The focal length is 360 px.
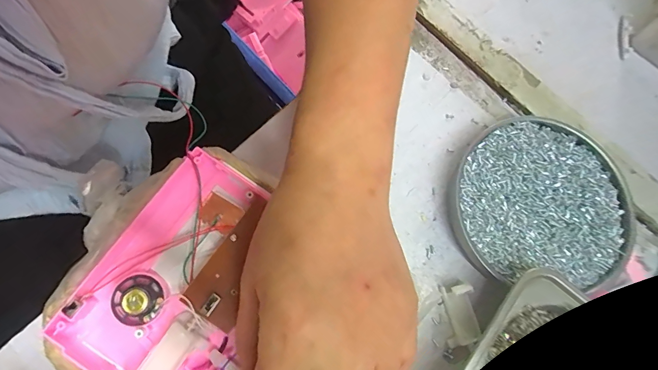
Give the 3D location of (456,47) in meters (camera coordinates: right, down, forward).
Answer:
(0.111, -0.120, 0.316)

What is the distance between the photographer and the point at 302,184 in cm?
16.7

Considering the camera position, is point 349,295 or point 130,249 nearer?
point 349,295

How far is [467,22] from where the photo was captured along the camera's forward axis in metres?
0.32

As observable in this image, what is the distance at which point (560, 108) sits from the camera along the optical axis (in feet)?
1.00

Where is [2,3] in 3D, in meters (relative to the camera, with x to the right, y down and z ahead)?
(-0.134, -0.075, 0.149)

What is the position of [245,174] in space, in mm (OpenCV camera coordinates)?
(-54, -6, 232)

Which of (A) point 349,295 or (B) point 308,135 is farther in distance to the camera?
(B) point 308,135

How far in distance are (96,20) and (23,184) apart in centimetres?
10.0

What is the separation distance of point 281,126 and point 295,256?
157mm

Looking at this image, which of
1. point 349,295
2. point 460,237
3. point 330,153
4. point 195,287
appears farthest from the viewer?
point 460,237

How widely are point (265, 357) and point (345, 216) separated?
0.07 metres

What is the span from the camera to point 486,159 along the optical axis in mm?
277

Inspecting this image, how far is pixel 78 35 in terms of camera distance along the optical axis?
0.587 ft

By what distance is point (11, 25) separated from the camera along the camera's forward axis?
154 mm

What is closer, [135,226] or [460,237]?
[135,226]

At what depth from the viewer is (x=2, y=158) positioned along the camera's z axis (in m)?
0.18

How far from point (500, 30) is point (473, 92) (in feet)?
0.20

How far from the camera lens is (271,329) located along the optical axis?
139 millimetres

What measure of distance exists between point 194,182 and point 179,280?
2.42 inches

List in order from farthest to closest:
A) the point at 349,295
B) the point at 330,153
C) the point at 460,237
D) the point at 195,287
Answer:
the point at 460,237
the point at 195,287
the point at 330,153
the point at 349,295

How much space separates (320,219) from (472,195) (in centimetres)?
15.9

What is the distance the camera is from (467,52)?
0.32 metres
